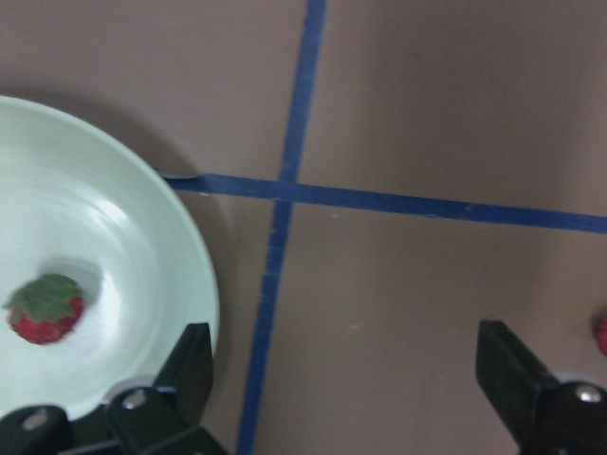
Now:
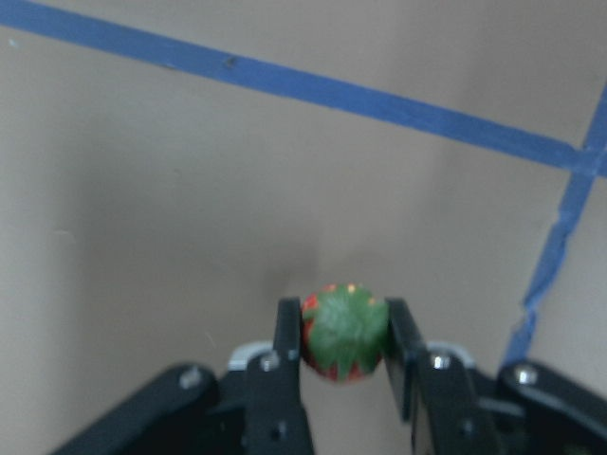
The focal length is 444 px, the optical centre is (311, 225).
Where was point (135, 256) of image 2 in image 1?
[405, 335]
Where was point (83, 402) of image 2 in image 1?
[366, 436]
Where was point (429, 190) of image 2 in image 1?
[587, 266]
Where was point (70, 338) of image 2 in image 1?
[360, 395]
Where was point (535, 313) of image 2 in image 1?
out of view
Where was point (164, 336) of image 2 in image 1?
[421, 384]
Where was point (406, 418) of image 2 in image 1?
on the gripper
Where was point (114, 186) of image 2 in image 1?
[393, 293]
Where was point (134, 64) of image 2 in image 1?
[409, 218]
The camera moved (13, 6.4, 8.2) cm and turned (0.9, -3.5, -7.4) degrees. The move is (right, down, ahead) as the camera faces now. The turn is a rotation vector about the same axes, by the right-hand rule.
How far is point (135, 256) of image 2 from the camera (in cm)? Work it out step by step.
In image 1: (405, 335)
Lens distortion: small
Without the rotation = (405, 335) rotated by (-0.9, 3.5, 7.4) degrees = (418, 357)
Parallax in x = 418 − 135 = 283 px
Pixels from centre = 418 − 311 = 107 px
Depth = (focal length × move right − pixels from centre × move ahead) / parallax = (444 × 13 − 107 × 8.2) / 283 = (5772 − 877.4) / 283 = 4894.6 / 283 = 17.3 cm
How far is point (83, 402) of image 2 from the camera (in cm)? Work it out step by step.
In image 1: (366, 436)
Lens distortion: small
Without the rotation = (366, 436) rotated by (-0.9, 3.5, 7.4) degrees = (366, 453)
Parallax in x = 366 − 83 = 283 px
Pixels from centre = 366 − 311 = 55 px
Depth = (focal length × move right − pixels from centre × move ahead) / parallax = (444 × 13 − 55 × 8.2) / 283 = (5772 − 451) / 283 = 5321 / 283 = 18.8 cm
